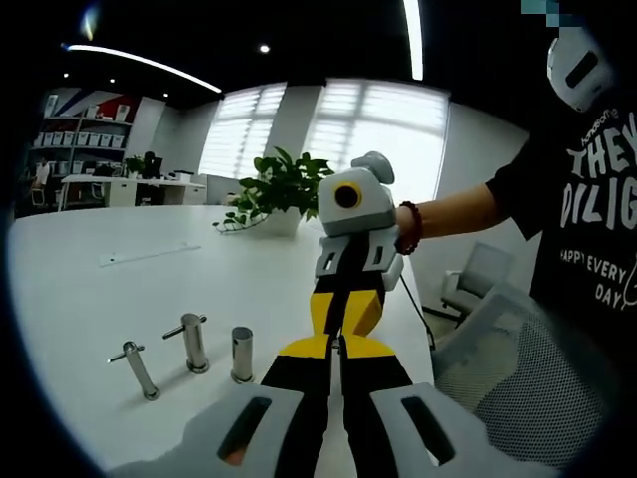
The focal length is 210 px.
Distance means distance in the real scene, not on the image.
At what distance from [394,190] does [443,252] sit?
0.934m

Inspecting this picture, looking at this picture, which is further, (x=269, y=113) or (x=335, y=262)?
(x=269, y=113)

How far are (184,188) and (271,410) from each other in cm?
350.7

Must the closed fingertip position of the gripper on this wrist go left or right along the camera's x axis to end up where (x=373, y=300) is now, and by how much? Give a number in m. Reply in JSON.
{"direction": "right", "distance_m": 0.027}

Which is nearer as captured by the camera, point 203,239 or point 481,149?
point 203,239

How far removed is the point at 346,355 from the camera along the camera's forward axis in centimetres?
8.8

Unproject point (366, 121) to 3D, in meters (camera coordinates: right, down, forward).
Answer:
(0.463, -1.585, 2.422)

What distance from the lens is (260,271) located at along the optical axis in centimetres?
46.0

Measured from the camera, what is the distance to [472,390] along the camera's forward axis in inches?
7.20

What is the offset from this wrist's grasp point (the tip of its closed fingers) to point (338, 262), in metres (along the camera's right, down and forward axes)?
(0.003, -0.041, 0.078)

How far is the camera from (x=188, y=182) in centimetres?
307.9

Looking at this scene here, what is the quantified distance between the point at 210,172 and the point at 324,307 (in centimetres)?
440.8

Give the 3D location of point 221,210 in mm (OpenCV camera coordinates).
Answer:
(-624, -183, 1073)

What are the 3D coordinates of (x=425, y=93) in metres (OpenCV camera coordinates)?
(1.266, -2.015, 2.104)

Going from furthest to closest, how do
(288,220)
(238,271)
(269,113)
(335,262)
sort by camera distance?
(269,113), (288,220), (238,271), (335,262)

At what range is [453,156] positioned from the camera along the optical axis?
6.890 feet

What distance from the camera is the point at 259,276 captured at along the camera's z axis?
1.421ft

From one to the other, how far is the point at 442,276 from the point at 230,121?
14.661 feet

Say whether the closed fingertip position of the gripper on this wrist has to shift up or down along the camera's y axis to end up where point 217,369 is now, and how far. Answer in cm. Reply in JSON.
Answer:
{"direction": "down", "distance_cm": 7.7}

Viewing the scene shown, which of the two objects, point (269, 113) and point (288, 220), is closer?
point (288, 220)

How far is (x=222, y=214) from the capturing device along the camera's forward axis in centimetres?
97.6

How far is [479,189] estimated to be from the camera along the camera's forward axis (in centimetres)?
30.9

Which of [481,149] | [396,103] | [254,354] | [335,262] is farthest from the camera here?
[396,103]

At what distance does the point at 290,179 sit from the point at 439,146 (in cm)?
222.2

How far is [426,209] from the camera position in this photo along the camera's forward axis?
0.293 meters

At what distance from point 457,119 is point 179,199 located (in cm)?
412.8

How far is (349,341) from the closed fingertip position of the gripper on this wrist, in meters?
0.017
